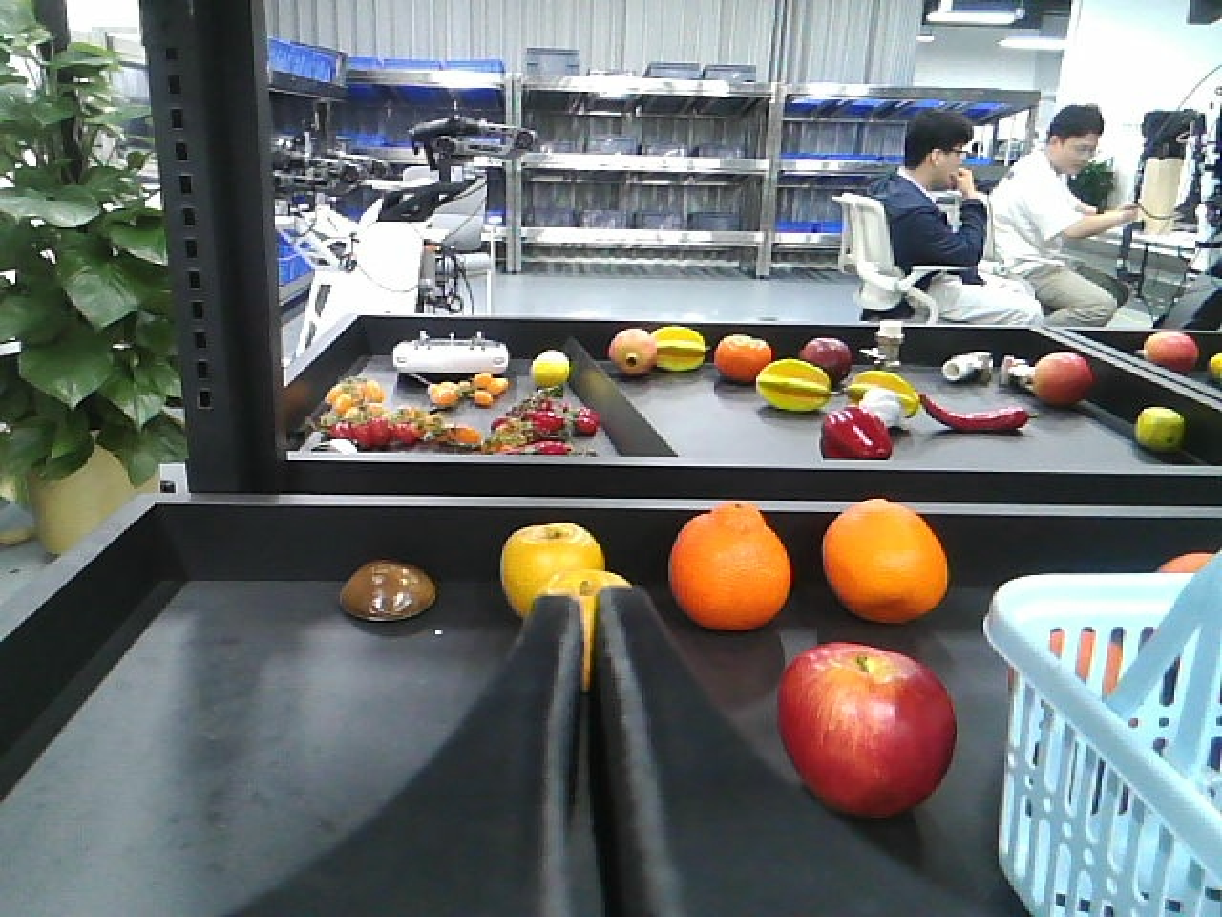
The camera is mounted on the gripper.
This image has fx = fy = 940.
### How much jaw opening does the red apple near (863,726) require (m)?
0.096 m

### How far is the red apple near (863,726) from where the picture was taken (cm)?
51.4 cm

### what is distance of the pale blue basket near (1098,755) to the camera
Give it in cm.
38.2 cm

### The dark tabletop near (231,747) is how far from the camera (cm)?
58.0 cm

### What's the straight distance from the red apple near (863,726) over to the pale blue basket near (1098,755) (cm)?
14.7 cm

